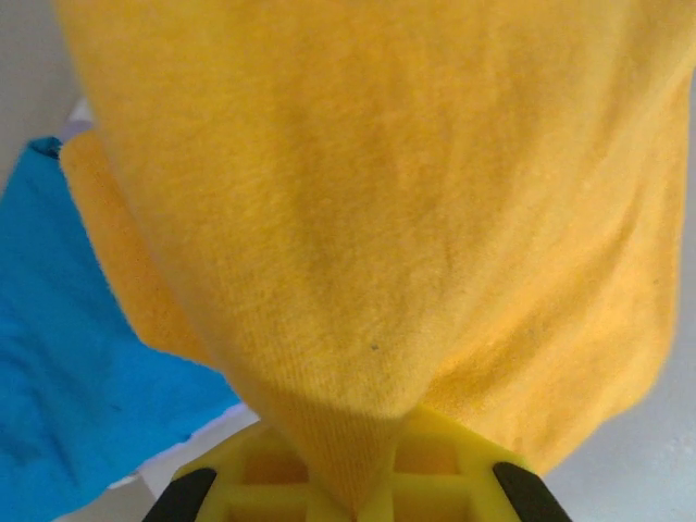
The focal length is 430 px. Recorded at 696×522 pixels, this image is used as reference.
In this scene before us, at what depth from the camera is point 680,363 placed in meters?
0.225

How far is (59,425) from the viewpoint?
277 mm

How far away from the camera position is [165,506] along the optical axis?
0.179 ft

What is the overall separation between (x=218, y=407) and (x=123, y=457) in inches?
2.92

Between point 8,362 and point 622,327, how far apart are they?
14.80 inches

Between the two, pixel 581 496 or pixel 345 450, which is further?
pixel 581 496

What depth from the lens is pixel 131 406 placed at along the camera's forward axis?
25.8cm

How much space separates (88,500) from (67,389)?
8.9 centimetres

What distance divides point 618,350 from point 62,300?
1.040ft

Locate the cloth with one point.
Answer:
(380, 218)

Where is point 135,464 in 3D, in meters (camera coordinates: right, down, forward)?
(-0.139, 0.133, 0.275)

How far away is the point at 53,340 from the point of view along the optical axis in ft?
0.876

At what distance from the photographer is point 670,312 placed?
221 mm

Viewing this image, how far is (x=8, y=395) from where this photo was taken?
0.931 ft

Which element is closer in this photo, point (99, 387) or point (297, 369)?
point (297, 369)

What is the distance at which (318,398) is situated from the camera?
0.068 metres

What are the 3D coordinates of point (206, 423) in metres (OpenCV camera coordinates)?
(-0.089, 0.102, 0.266)

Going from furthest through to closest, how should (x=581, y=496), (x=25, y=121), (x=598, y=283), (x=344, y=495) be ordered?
1. (x=25, y=121)
2. (x=581, y=496)
3. (x=598, y=283)
4. (x=344, y=495)
